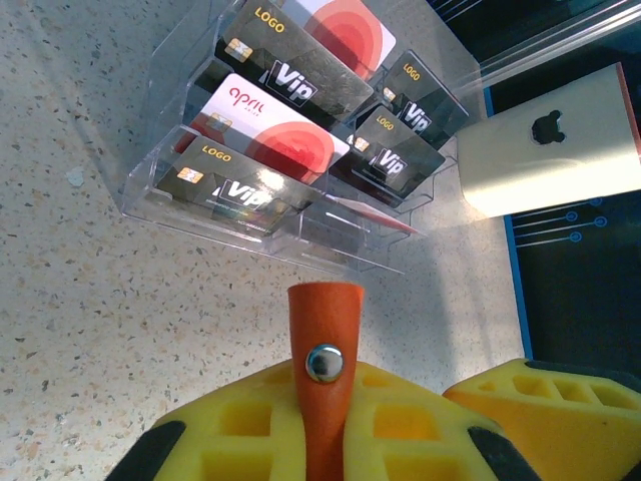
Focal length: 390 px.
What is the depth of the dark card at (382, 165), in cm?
26.2
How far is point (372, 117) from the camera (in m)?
0.24
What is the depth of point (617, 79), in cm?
44.4
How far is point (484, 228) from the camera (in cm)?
59.8
